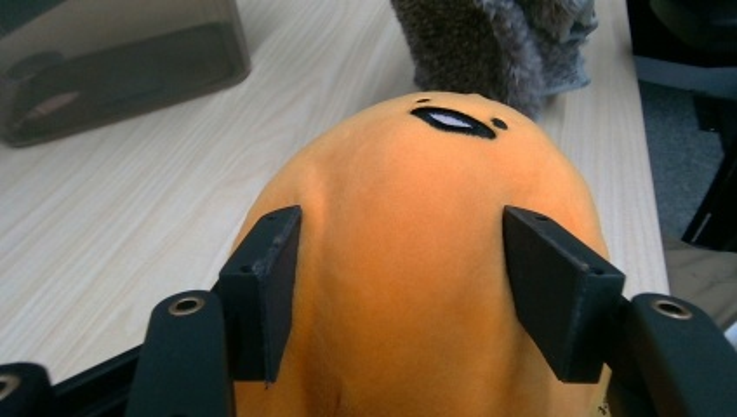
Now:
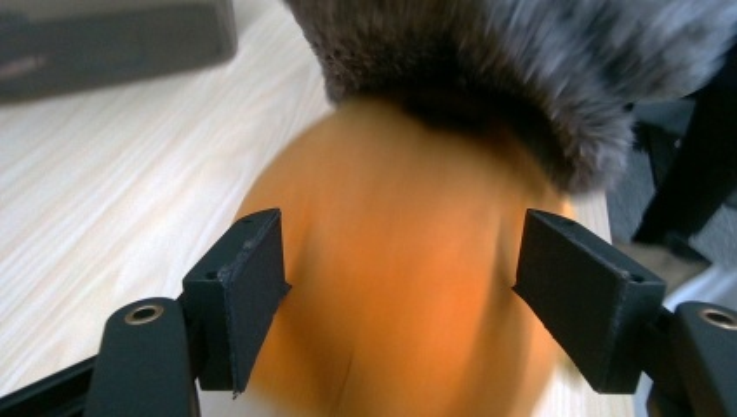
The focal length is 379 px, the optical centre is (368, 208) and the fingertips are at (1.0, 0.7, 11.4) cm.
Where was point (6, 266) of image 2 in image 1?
[34, 301]
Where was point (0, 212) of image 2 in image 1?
[29, 250]
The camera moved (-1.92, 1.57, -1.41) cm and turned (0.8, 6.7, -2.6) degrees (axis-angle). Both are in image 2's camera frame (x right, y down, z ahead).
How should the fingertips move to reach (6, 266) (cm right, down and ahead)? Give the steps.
In image 1: (34, 301)
Lens distortion: small
Without the rotation = (34, 301) rotated by (-0.8, -6.7, 2.6) degrees = (-60, 300)
Parallax in x = -60 − 6 = -66 px
Pixels from centre = -60 − 368 = -428 px
Depth = (focal length × move right − pixels from centre × move ahead) ÷ parallax = (379 × (-1.92) − (-428) × (-1.41)) ÷ (-66) = (-727.68 − 603.48) ÷ (-66) = -1331.16 ÷ (-66) = 20.2 cm
Right of the camera ≈ -19.5 cm
Down from the camera ≈ 3.1 cm
Offset = (right, down, depth) − fingertips = (-19.5, 3.1, 20.2) − (1.0, 0.7, 11.4) = (-20.5, 2.4, 8.8) cm
If I closed now, would that point be between the fingertips? no
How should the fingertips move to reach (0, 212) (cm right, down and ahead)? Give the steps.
In image 1: (29, 250)
Lens distortion: small
Without the rotation = (29, 250) rotated by (-0.8, -6.7, 2.6) degrees = (-63, 242)
Parallax in x = -63 − 0 = -63 px
Pixels from centre = -63 − 368 = -431 px
Depth = (focal length × move right − pixels from centre × move ahead) ÷ parallax = (379 × (-1.92) − (-431) × (-1.41)) ÷ (-63) = (-727.68 − 607.71) ÷ (-63) = -1335.39 ÷ (-63) = 21.2 cm
Right of the camera ≈ -20.8 cm
Down from the camera ≈ 0.2 cm
Offset = (right, down, depth) − fingertips = (-20.8, 0.2, 21.2) − (1.0, 0.7, 11.4) = (-21.8, -0.5, 9.8) cm
If I closed now, would that point be between the fingertips? no
